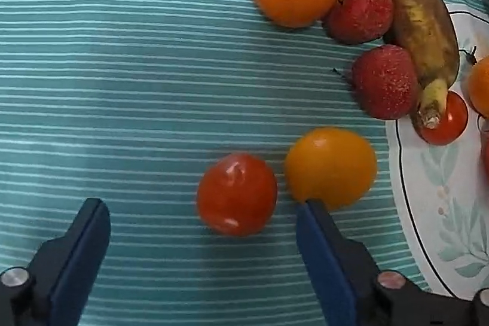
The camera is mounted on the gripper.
If the photo is rotated 180 degrees, on which side of the tomato at <238, 189> does the brown banana appear, left or right?
Answer: Left
In a mirrored, selfie-style preview of this shot, which way from the tomato at <238, 189> is the brown banana: left or right?
Answer: Left
Taking the top-left corner as the origin, which would have the maximum y pixel coordinate, the tomato at <238, 189> or the brown banana?
Answer: The tomato
Measured horizontally, which side edge of the photo is a shorter distance from the tree-print cloth at <19, 24>: right or left?
Answer: Left
